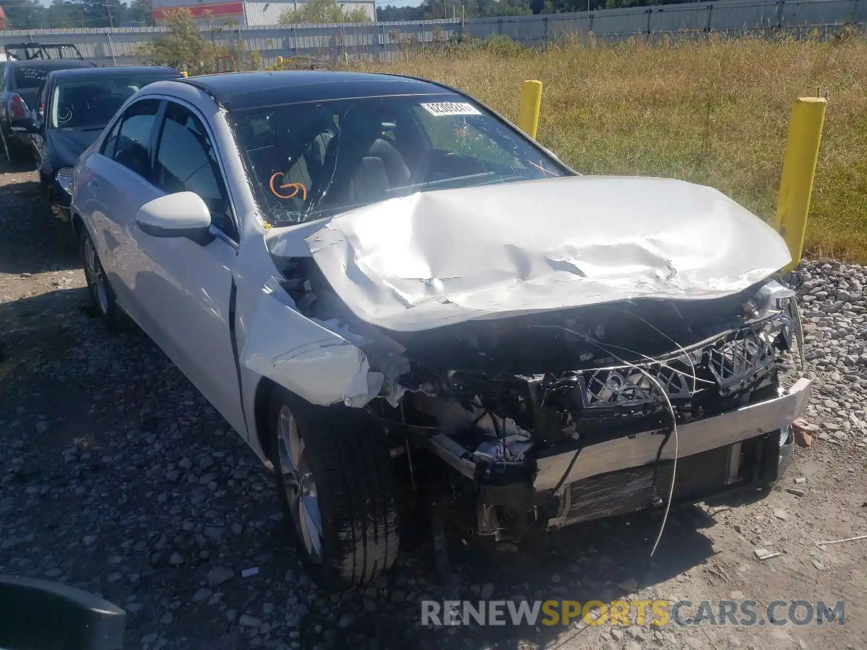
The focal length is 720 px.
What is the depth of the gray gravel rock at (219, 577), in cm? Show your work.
Edges: (206, 575), (235, 575)
True size ≈ 11.4 cm
Apparent size = 235 − 206 = 29 px
Distance = focal length × true size / apparent size = 720 × 11.4 / 29 = 283.0 cm
